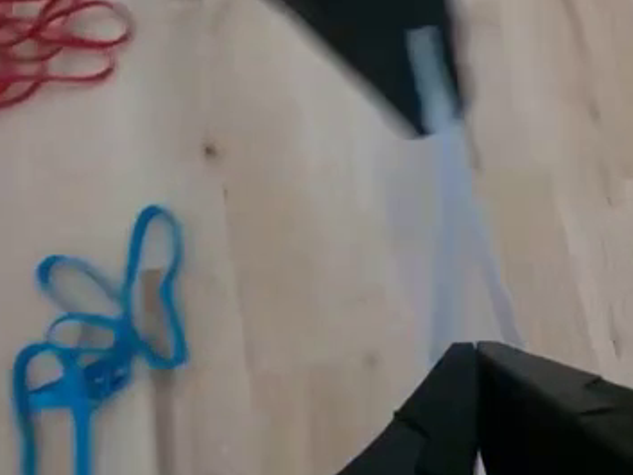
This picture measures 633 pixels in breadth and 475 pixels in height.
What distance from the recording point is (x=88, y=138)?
0.313m

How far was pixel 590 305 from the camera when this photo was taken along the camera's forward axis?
11.36 inches

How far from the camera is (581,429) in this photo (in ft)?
0.186

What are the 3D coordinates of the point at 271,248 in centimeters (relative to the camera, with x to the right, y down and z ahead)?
(-2.1, 0.6, 29.6)

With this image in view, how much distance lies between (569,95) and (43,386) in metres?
0.309

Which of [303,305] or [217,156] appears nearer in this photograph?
[303,305]

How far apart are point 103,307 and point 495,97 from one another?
232 millimetres

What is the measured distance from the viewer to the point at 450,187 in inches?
12.11

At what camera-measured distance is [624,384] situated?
0.276m

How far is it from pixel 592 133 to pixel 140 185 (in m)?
0.247

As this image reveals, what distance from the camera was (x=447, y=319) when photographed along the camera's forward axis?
11.25 inches

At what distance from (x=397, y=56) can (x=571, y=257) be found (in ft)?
0.767

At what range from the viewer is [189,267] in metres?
0.293

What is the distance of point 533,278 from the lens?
293mm

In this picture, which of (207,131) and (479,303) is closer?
(479,303)

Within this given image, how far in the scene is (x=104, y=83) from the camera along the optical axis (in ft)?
1.058

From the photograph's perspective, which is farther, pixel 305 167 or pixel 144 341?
pixel 305 167

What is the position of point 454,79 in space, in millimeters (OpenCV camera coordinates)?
(25, -28, 103)

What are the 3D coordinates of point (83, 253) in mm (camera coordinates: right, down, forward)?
(-107, 8, 295)

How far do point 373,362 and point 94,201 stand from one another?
15.6 centimetres

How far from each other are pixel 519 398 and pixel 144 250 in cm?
24.6
